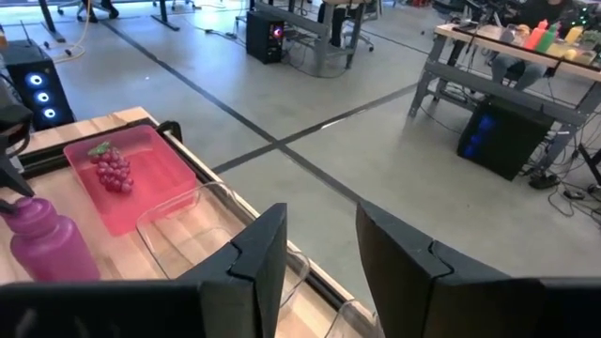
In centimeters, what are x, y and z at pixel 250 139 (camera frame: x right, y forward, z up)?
(-37.6, 236.9, 20.9)

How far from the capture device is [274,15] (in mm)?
3479

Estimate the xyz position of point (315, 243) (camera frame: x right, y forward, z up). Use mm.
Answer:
(88, 1669, -421)

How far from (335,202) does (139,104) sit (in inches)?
74.06

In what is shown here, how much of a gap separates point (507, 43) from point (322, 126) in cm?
152.7

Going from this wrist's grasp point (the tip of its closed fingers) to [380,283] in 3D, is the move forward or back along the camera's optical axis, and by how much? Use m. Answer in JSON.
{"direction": "back", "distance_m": 0.022}

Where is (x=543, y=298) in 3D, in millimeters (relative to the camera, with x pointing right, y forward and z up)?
(30, 36, -16)

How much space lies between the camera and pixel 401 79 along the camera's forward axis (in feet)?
12.293

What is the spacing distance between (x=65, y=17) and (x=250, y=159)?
4.021 metres

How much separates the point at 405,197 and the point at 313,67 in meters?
2.107

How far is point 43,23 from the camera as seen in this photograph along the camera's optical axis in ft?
12.789

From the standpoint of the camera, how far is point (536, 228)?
1996mm

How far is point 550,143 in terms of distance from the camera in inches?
90.21

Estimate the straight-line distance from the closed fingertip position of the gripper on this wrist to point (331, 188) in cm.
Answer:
195.3

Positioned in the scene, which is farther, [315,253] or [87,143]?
[315,253]

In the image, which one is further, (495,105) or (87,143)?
(495,105)

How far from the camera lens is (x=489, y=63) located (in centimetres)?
303.4

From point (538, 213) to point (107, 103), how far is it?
11.252ft

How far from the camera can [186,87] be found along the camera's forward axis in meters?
2.936

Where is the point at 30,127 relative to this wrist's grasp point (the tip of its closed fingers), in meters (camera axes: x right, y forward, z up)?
(-0.387, 0.314, 0.073)

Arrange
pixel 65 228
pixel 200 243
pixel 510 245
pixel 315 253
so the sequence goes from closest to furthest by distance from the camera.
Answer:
pixel 65 228 → pixel 200 243 → pixel 315 253 → pixel 510 245

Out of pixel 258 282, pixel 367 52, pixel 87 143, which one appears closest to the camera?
pixel 258 282

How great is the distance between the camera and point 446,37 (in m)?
2.492

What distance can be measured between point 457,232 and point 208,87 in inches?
97.16

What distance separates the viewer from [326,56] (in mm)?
3406

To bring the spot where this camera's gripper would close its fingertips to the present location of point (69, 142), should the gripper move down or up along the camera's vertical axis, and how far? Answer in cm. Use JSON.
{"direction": "up", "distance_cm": 7.8}

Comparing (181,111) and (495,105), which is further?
(181,111)
